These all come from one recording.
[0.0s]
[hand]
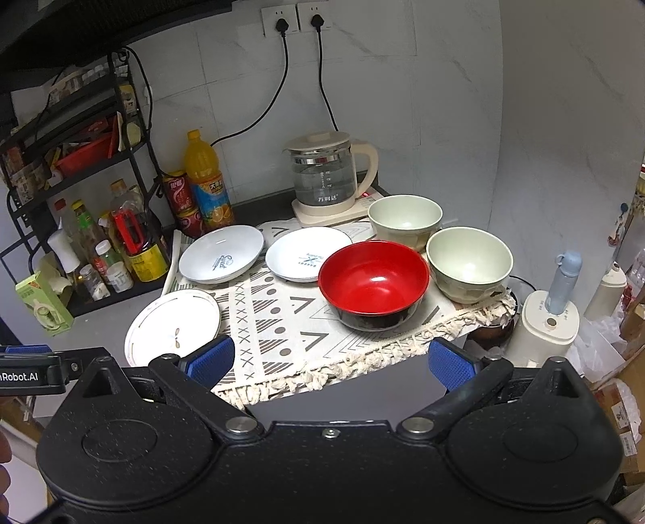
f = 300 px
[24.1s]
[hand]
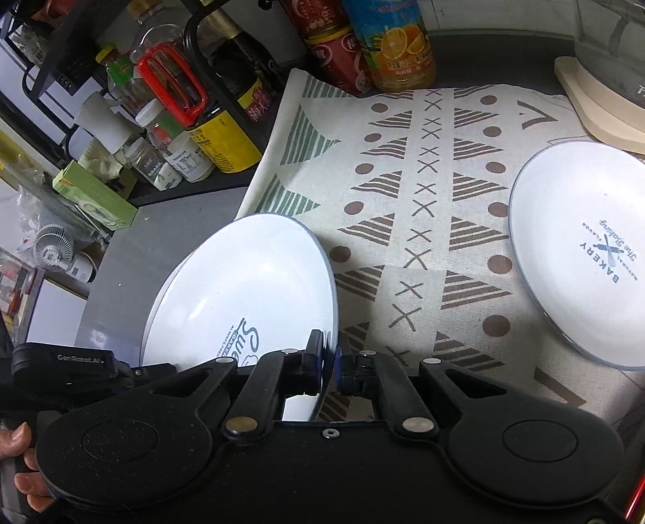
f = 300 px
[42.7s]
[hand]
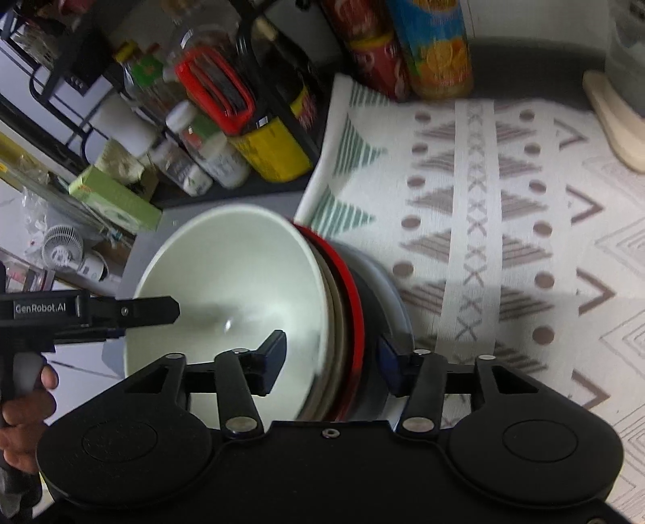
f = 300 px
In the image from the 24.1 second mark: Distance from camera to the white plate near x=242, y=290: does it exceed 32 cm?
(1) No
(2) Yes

1

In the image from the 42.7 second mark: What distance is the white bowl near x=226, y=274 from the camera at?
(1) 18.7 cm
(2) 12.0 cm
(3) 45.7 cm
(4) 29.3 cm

1

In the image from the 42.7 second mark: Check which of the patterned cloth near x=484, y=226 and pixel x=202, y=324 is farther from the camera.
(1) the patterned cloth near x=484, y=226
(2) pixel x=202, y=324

1

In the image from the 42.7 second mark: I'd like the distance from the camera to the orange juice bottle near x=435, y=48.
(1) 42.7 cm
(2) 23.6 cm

2

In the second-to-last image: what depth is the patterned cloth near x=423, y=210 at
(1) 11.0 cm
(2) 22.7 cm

2

